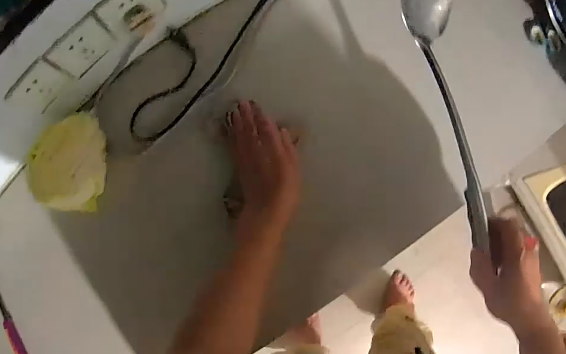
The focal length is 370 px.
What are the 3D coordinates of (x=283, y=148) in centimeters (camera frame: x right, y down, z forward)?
(0.0, -3.6, 46.8)

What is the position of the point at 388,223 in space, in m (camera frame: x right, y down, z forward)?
(0.139, 0.060, 0.469)

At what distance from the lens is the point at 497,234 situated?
0.328 meters

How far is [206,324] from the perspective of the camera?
0.332 m

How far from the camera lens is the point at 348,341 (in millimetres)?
1134

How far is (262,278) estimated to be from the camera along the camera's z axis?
40.9 cm

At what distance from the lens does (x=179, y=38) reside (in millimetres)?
557

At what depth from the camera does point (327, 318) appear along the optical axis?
1196mm

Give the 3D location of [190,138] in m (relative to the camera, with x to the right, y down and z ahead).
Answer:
(-0.130, -0.055, 0.506)

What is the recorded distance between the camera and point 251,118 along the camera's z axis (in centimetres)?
48.9

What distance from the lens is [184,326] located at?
1.112 feet

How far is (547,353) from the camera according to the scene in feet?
0.877
